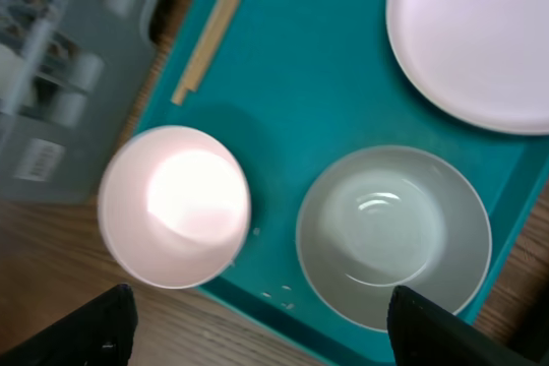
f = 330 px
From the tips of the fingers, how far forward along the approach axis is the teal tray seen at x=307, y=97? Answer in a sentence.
The fingertips would draw level with the teal tray seen at x=307, y=97 after a forward move of 0.210 m.
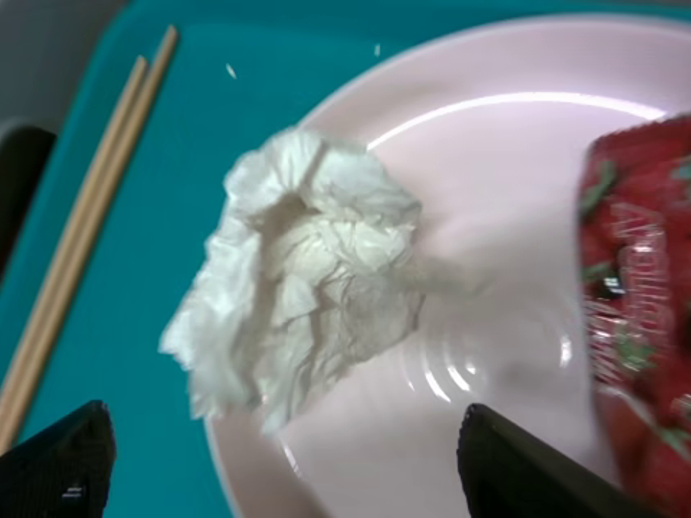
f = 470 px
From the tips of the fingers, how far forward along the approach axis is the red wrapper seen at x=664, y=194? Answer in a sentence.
The fingertips would draw level with the red wrapper seen at x=664, y=194 after a forward move of 0.039 m.
